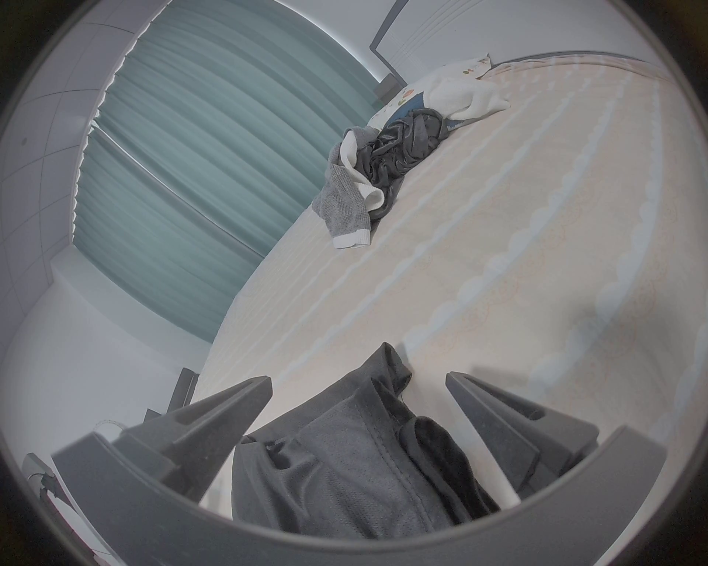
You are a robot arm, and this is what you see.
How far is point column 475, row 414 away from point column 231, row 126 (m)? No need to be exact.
1.80 m
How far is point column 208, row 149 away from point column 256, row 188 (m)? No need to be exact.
0.52 m
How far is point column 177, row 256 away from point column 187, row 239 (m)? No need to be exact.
0.24 m
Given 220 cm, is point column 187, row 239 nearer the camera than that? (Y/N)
Y
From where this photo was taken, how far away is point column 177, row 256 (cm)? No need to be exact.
143 cm
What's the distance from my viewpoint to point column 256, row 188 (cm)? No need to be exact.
132 cm
